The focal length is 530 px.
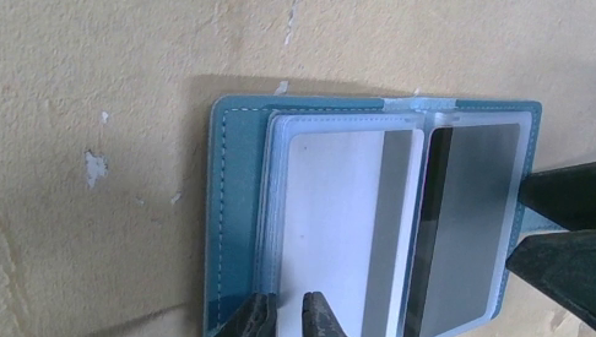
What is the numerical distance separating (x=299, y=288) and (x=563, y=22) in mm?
164

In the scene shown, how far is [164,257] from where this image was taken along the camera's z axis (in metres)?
0.145

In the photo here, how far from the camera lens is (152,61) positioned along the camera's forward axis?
0.434ft

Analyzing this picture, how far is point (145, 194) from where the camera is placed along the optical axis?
0.454 feet

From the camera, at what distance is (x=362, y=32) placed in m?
0.166

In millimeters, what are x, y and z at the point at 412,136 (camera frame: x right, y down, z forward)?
(38, -10, 175)

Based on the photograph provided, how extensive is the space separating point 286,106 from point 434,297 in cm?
10.2

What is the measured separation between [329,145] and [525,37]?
0.112m

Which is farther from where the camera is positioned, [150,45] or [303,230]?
[303,230]

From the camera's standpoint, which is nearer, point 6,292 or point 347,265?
point 6,292

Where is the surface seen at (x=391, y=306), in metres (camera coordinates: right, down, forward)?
(0.034, 0.051, 0.188)

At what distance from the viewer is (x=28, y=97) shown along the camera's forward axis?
11.9 cm

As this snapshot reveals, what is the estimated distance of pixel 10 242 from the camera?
4.82 inches

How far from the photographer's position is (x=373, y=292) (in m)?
0.181

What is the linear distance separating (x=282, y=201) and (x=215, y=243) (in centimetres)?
2.2

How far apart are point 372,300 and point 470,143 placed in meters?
0.068

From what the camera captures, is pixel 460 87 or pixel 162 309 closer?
pixel 162 309

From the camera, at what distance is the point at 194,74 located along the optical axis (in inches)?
5.47

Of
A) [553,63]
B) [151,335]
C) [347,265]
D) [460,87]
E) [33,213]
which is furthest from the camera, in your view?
[553,63]

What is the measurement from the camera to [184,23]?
0.442 feet

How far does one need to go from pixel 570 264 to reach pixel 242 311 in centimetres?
10.6

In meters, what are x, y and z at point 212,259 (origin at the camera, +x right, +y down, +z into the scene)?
(-0.023, 0.025, 0.145)

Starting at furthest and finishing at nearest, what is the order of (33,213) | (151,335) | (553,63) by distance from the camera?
1. (553,63)
2. (151,335)
3. (33,213)
